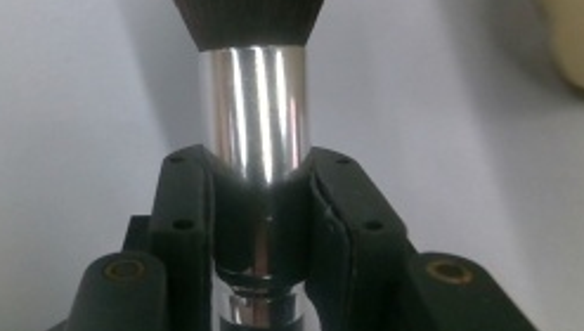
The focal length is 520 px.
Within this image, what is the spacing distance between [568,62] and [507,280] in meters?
0.059

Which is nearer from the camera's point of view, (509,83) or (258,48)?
(258,48)

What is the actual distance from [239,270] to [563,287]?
107mm

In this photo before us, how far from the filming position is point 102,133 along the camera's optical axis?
13.0 cm

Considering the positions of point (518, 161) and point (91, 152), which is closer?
point (91, 152)

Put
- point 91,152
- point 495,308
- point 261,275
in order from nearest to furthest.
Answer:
point 495,308, point 261,275, point 91,152

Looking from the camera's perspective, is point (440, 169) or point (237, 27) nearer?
point (237, 27)

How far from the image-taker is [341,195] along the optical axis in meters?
0.083

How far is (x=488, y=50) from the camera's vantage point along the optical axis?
5.93 inches

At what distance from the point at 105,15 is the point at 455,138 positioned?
0.100 metres

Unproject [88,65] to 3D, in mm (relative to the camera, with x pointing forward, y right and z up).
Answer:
(129, -54, 27)

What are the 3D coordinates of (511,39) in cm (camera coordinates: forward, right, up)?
(15.2, 6.0, 3.5)

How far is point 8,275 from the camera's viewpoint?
0.125m

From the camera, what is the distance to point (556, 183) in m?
0.154

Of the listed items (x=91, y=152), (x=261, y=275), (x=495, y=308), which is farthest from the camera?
(x=91, y=152)

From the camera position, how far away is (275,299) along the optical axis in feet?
0.290

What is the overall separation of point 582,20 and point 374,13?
4.8 cm

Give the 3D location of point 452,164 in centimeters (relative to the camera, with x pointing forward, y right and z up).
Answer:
(14.8, 4.3, 0.0)

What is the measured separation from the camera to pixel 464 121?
0.149 metres

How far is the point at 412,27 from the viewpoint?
0.147m

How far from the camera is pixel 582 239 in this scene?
155 mm

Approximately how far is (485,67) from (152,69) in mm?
91

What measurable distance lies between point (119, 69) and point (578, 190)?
0.129 m
